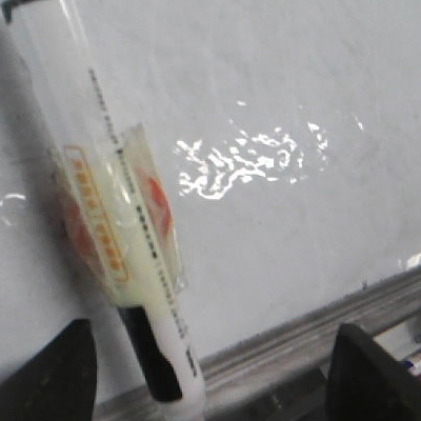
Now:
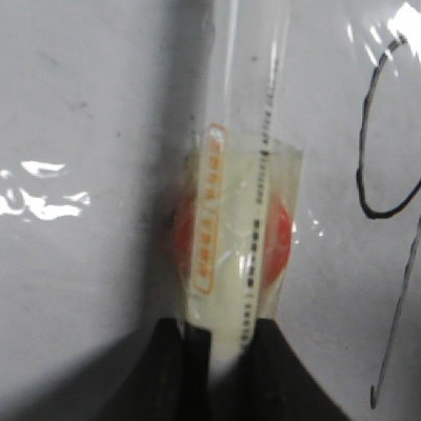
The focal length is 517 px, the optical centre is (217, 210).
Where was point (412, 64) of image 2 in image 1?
out of view
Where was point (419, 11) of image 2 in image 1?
out of view
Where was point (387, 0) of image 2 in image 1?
out of view
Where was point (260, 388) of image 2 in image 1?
on the gripper
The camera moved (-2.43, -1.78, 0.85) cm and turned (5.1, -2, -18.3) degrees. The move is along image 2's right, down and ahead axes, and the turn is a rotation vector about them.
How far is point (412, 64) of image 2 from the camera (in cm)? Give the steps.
Match in image 1: out of view, so can't triangulate
Depth by eye ≈ 15.8 cm
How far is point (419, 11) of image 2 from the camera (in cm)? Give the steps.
Match in image 1: out of view, so can't triangulate
Depth by eye ≈ 15.6 cm
